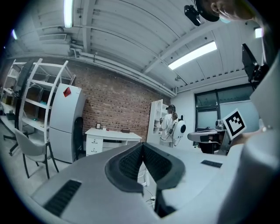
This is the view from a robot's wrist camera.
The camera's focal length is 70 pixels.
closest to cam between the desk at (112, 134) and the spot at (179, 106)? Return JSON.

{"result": "desk at (112, 134)"}

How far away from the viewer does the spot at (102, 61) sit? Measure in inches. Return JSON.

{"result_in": 53.7}

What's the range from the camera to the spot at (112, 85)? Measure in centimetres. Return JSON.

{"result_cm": 176.8}

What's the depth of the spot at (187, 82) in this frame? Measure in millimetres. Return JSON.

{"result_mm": 2189}

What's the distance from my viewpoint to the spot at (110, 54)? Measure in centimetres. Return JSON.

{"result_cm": 149.6}

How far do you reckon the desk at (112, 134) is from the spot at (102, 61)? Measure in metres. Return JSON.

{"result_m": 1.890}

